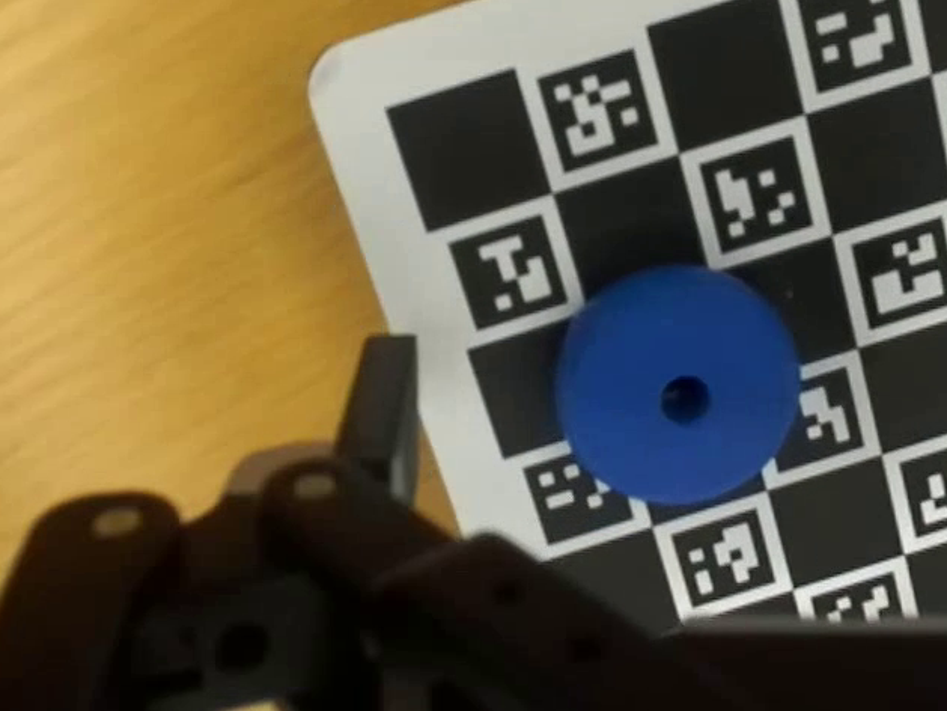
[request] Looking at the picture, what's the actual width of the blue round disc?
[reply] 3.7 cm
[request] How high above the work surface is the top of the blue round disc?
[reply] 2.8 cm
